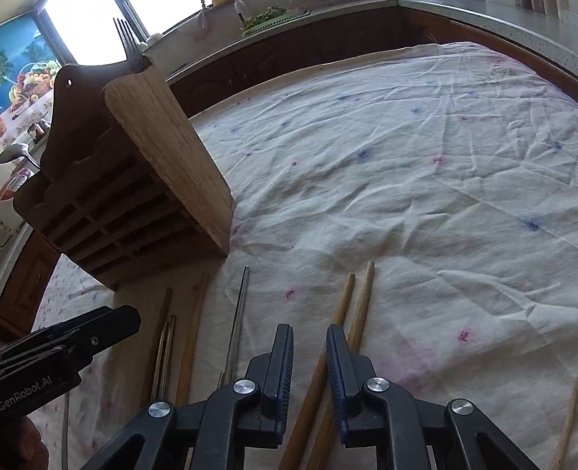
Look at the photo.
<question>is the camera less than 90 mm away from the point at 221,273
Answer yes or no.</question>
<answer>no</answer>
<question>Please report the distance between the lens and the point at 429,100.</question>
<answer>around 229 mm</answer>
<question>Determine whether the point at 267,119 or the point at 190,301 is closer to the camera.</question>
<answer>the point at 190,301</answer>
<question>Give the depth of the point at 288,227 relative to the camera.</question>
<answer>around 187 mm</answer>
